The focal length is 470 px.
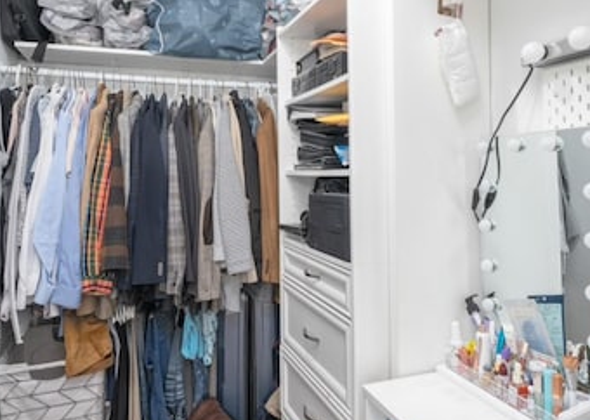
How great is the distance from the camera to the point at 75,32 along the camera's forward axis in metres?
2.15

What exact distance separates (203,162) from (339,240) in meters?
0.95

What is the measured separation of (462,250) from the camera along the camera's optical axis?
1.27m

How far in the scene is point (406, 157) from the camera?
1.21m

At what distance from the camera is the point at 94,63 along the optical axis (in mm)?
2403

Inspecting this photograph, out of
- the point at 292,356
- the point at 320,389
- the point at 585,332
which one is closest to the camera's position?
the point at 585,332

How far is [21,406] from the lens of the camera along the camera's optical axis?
2048 mm

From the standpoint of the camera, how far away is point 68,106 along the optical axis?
198 cm

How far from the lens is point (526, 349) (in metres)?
1.08

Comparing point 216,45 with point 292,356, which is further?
point 216,45

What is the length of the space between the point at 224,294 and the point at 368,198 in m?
1.17

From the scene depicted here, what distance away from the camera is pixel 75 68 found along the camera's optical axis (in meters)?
2.41

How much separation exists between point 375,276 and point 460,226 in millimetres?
276

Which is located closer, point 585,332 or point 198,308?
point 585,332

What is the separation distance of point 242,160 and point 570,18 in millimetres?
1429

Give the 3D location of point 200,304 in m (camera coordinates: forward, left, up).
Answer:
(2.31, 0.43, -0.44)

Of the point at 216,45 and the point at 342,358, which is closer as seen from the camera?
the point at 342,358

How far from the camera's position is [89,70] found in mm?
2415

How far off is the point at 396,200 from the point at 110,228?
1.23 m

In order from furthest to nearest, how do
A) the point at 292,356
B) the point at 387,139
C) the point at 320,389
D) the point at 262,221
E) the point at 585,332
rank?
the point at 262,221, the point at 292,356, the point at 320,389, the point at 387,139, the point at 585,332

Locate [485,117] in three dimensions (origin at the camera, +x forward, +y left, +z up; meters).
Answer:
(1.25, -0.54, 0.26)

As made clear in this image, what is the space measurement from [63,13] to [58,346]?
1447 millimetres

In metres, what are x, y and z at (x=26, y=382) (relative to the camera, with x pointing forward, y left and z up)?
(2.05, 1.05, -0.68)
